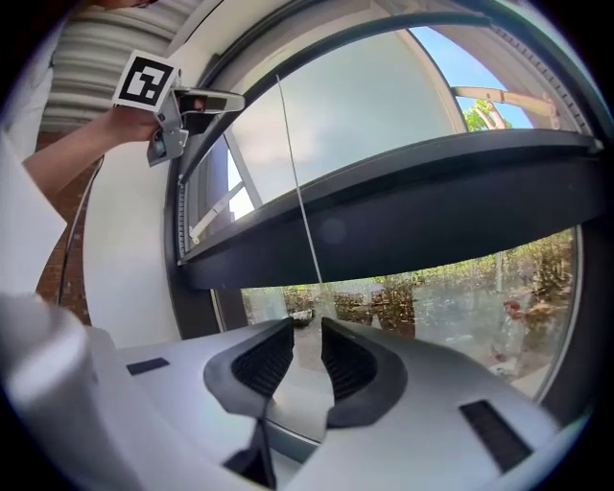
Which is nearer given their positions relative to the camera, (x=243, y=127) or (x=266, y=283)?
(x=266, y=283)

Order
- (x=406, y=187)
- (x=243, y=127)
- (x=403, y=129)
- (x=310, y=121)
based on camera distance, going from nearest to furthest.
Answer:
(x=406, y=187) < (x=403, y=129) < (x=310, y=121) < (x=243, y=127)

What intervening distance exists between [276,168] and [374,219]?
20.91 inches

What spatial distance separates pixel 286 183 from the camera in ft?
1.754

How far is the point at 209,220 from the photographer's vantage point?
1.390 feet

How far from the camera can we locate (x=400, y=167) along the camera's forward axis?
84 millimetres

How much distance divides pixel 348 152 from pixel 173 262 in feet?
2.053

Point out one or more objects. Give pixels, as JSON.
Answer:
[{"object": "thin pull cord", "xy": [301, 206]}, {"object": "garden", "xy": [433, 287]}]

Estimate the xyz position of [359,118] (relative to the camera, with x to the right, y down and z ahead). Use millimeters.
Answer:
(166, -403, 353)

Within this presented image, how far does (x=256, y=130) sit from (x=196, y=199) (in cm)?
36.9

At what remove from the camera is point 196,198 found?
0.382m

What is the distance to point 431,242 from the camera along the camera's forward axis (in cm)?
8.9

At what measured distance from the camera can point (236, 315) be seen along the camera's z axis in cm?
43.3

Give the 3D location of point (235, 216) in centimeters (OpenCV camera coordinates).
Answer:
(-27.7, -11.8, 52.8)

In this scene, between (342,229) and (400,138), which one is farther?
(400,138)

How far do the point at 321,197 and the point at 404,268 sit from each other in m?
0.088

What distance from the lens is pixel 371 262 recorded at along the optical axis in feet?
0.369

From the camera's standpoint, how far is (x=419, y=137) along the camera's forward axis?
1.001 feet
